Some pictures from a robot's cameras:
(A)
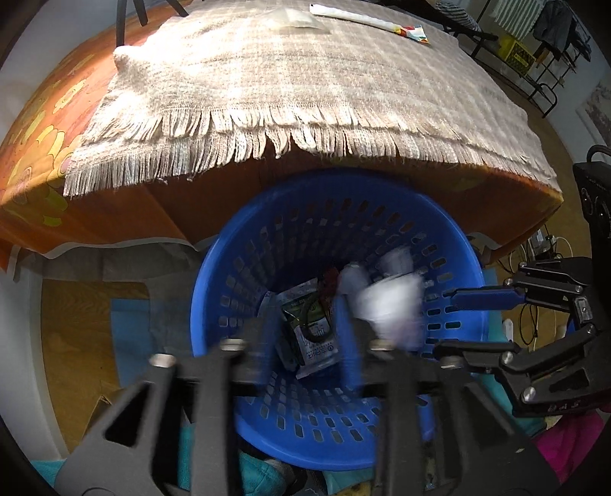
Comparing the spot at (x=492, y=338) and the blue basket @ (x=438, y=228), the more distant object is the spot at (x=492, y=338).
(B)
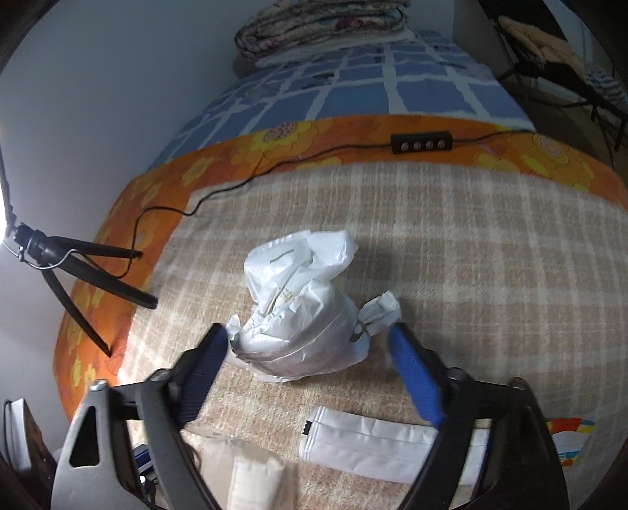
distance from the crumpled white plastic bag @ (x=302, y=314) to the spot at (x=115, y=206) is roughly seventy-one centimetres
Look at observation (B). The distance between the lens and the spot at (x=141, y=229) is thirty-four centimetres.
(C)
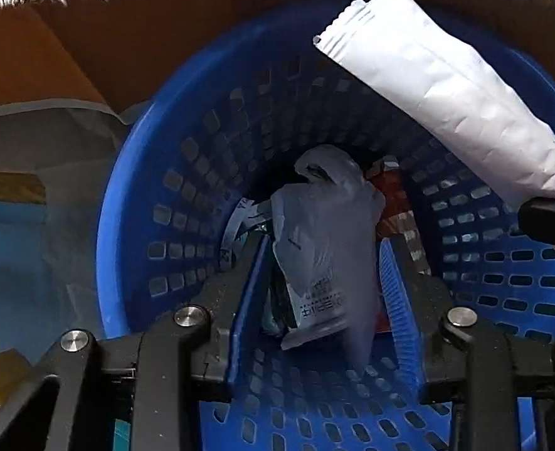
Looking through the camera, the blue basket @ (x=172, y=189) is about eighteen centimetres away.
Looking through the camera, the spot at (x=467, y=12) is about thirteen centimetres away.
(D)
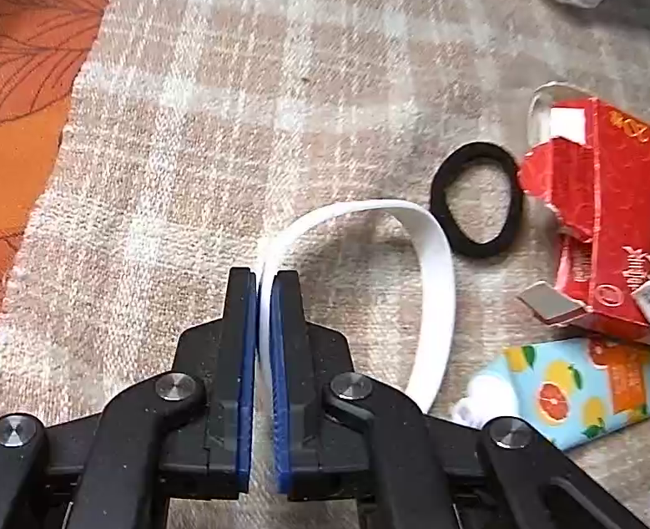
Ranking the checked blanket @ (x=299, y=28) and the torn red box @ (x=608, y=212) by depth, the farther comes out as the checked blanket.
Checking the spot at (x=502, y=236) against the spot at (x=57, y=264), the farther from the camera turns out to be the spot at (x=502, y=236).
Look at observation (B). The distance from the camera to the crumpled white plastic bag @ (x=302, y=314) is ten centimetres.
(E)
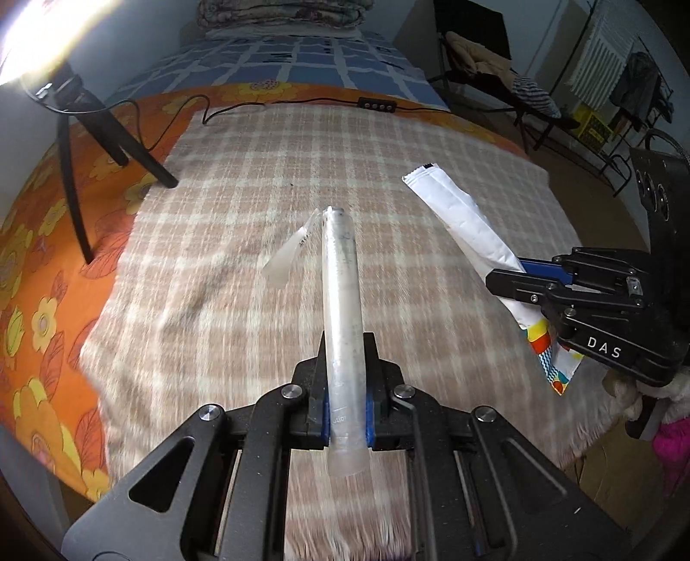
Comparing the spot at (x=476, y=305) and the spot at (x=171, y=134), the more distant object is the spot at (x=171, y=134).
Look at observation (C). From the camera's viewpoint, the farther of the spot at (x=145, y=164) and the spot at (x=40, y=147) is the spot at (x=40, y=147).
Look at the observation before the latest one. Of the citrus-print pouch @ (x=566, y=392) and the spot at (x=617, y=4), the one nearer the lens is the citrus-print pouch @ (x=566, y=392).
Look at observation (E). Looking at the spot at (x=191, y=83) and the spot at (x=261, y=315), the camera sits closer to the spot at (x=261, y=315).
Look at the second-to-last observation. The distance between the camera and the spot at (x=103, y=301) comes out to thirteen centimetres.
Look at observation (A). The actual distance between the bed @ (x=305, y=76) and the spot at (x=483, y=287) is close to twenty-one centimetres.
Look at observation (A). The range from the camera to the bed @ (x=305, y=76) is fifteen centimetres.
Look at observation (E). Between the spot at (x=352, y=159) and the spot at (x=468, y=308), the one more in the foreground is the spot at (x=468, y=308).
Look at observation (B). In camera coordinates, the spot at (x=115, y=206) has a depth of fifty-one centimetres.
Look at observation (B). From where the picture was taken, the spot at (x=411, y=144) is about twenty-one centimetres away.
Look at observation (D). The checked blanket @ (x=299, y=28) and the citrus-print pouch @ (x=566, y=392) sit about fifteen centimetres from each other.
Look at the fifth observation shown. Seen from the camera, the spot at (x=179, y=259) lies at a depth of nineteen centimetres.
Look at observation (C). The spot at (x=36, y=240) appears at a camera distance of thirty-seven centimetres.
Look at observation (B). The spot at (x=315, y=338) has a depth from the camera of nine centimetres.
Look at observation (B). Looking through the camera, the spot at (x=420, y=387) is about seven centimetres away.
